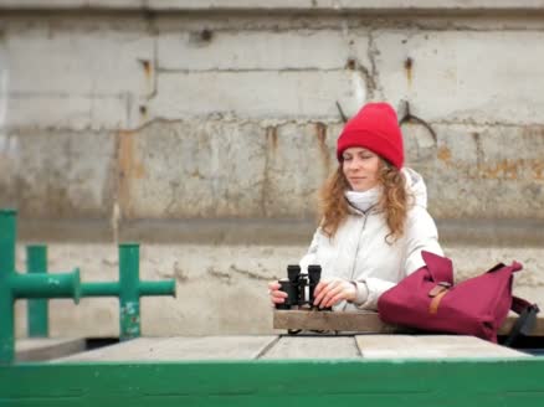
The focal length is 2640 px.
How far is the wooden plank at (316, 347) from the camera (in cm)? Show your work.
Opposite edges: (263, 355), (359, 354)
Real span ≈ 30.6 cm
Apparent span = √((359 - 263)² + (355 - 354)²) = 96 px
Distance = focal length · real span / apparent span = 2640 · 30.6 / 96 = 841.5 cm
